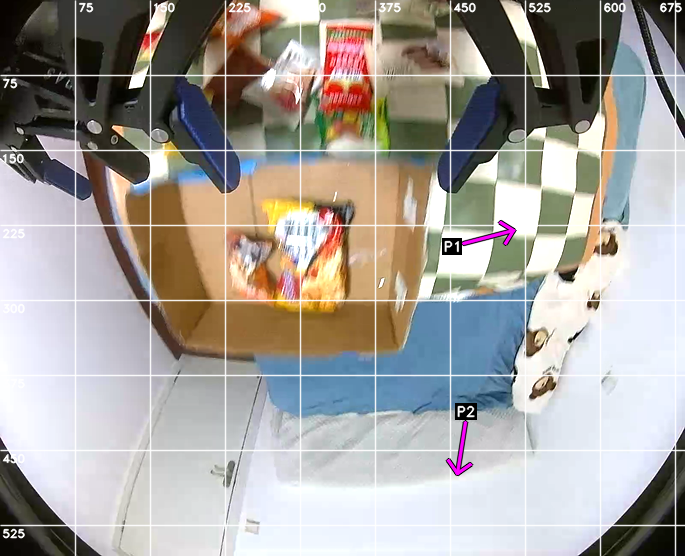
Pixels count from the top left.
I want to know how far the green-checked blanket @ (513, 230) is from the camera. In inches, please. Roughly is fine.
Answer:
12
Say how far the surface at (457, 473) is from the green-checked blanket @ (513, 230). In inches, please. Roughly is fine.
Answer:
55
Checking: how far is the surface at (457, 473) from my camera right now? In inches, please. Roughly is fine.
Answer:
39
